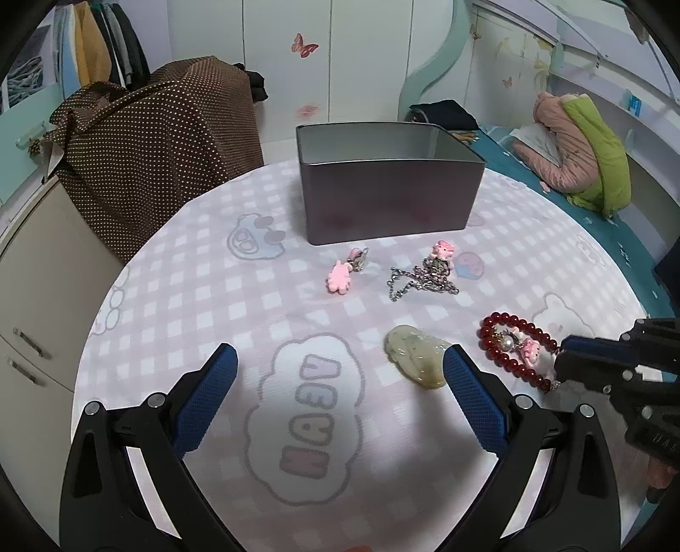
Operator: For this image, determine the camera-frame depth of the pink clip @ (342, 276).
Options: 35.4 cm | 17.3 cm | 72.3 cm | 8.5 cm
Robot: 17.3 cm
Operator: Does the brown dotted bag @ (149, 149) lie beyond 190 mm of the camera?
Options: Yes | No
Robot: Yes
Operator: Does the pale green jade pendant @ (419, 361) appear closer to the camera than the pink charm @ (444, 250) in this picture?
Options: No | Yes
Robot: Yes
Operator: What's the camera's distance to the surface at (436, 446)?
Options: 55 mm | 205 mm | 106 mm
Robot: 106 mm
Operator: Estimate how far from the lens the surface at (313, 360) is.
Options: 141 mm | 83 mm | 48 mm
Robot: 141 mm
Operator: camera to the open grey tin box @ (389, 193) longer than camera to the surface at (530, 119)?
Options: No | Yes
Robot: No
